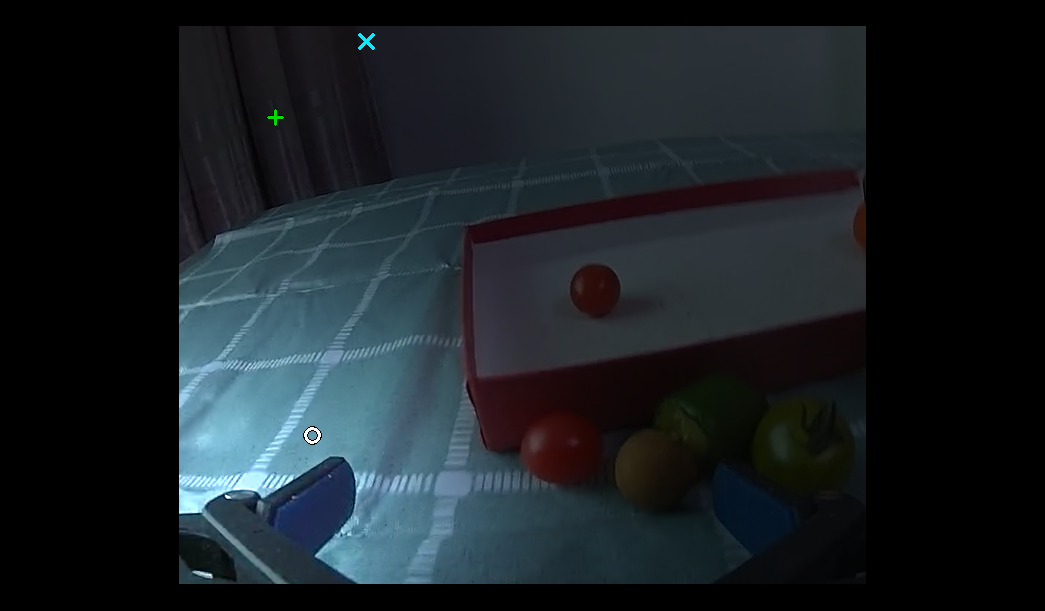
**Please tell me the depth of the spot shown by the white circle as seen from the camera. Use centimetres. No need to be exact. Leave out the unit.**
23

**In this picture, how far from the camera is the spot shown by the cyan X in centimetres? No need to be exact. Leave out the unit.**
125

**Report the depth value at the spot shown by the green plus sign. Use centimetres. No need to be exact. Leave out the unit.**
97

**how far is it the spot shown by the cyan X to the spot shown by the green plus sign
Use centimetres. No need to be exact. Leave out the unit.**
42

